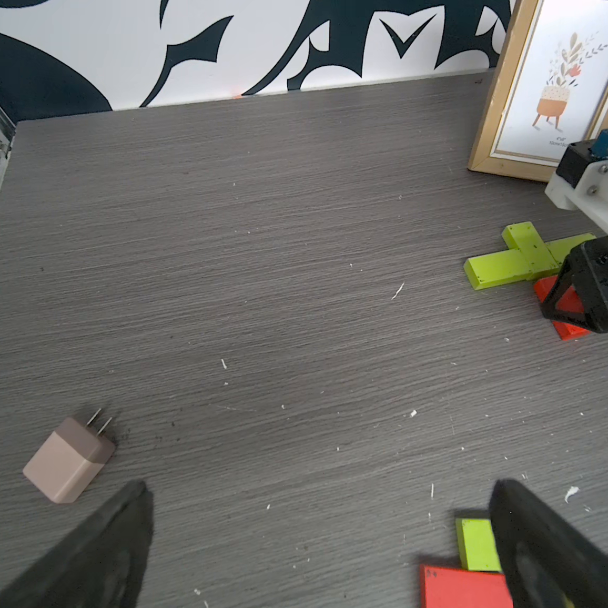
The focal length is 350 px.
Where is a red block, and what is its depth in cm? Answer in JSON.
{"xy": [465, 599], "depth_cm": 24.1}
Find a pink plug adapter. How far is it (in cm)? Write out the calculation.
Location: (62, 467)
Edges: (51, 433), (97, 472)
Size in pixels = sqrt((97 - 51)**2 + (472 - 433)**2) = 60 px
Actual size ~ 4.6 cm
Depth = focal length * actual size / size in pixels = 350 * 4.6 / 60 = 26.8 cm
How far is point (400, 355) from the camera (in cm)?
33.5
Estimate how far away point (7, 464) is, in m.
0.292
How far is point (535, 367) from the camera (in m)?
0.330
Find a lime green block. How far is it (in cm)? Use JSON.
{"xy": [476, 540], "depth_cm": 25.6}
